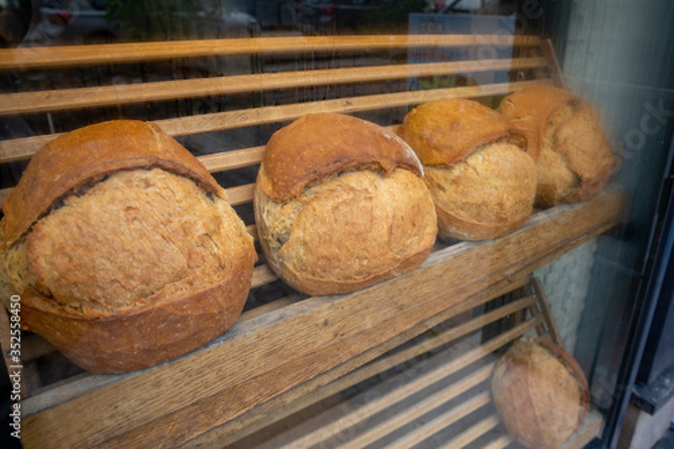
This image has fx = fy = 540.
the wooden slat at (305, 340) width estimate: 0.10 metres
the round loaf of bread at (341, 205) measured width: 0.26 metres
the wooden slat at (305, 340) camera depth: 0.75 metres
